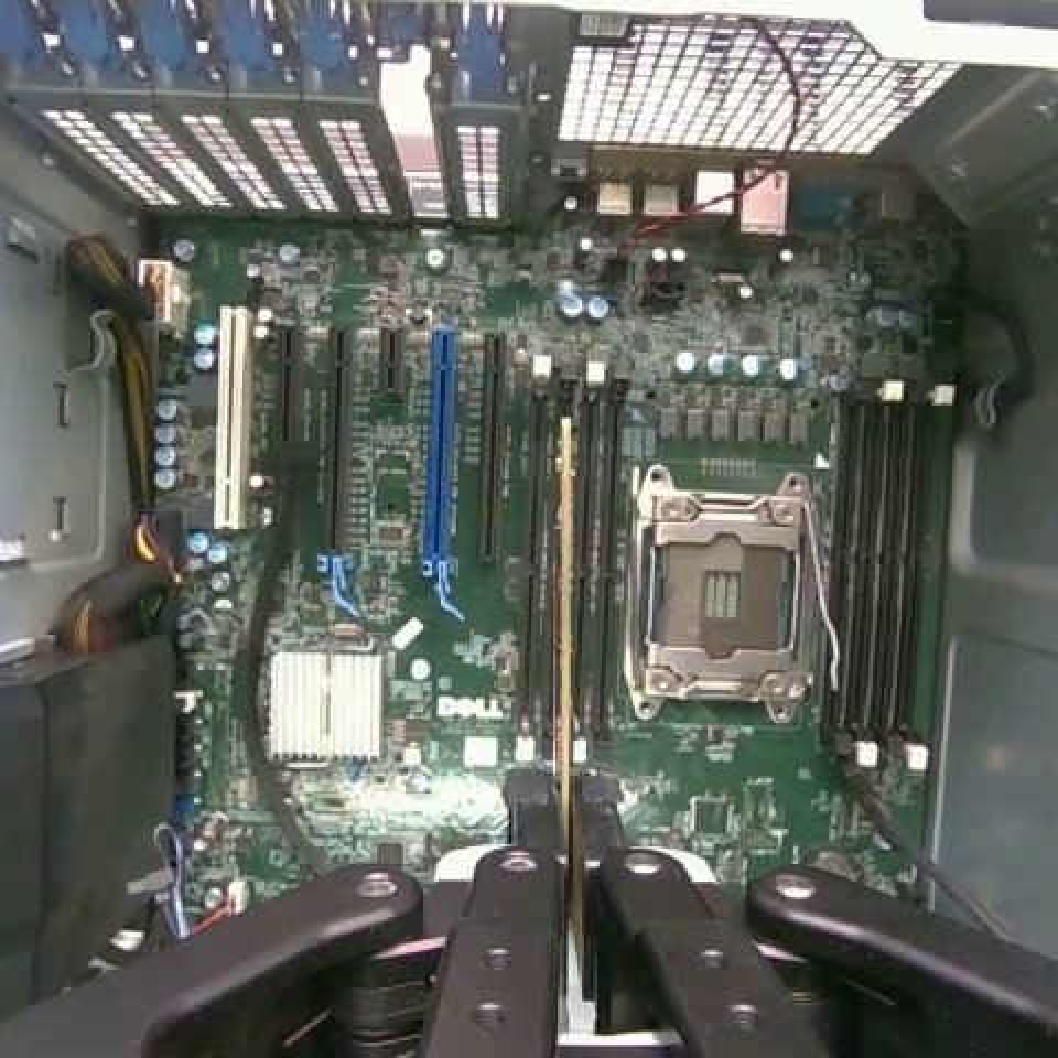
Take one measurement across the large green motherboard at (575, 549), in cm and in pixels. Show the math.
True size ≈ 30.3 cm
Endpoints: (188, 559), (941, 540)
Size in the image = sqrt((941 - 188)^2 + (559 - 540)^2) = 753 px
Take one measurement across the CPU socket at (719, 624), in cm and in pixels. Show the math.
True size ≈ 8.3 cm
Endpoints: (715, 699), (727, 494)
Size in the image = sqrt((727 - 715)^2 + (699 - 494)^2) = 205 px
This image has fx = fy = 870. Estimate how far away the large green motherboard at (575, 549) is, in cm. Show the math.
Depth = focal length * true size / size in the image = 870 * 30.3 / 753 = 35.0 cm
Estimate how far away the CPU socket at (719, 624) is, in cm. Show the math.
Depth = focal length * true size / size in the image = 870 * 8.3 / 205 = 35.2 cm
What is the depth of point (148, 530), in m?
0.32
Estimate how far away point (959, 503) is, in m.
0.35
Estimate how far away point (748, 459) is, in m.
0.35
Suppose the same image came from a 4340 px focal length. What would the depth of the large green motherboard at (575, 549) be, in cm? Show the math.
Depth = focal length * true size / size in the image = 4340 * 30.3 / 753 = 174.6 cm
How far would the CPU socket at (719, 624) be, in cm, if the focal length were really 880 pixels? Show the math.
Depth = focal length * true size / size in the image = 880 * 8.3 / 205 = 35.6 cm
